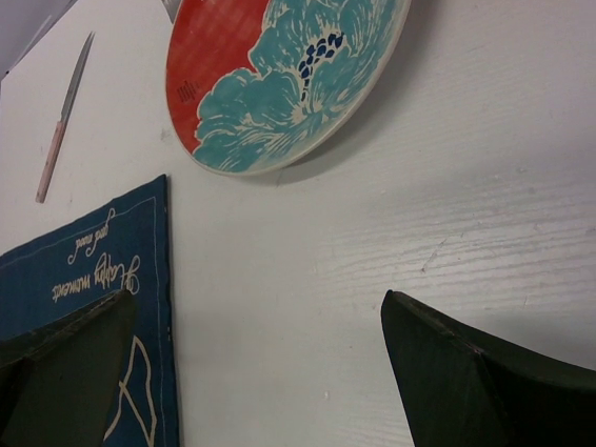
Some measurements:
- is the robot hand on the right or left of the navy cloth at (115, 248) in this shot?
= right
- right or left: where does the plate at (270, 68) have to go to get to the navy cloth at (115, 248)?
= left
- In the photo, compared with the plate at (270, 68), is the navy cloth at (115, 248) down or up?
= down
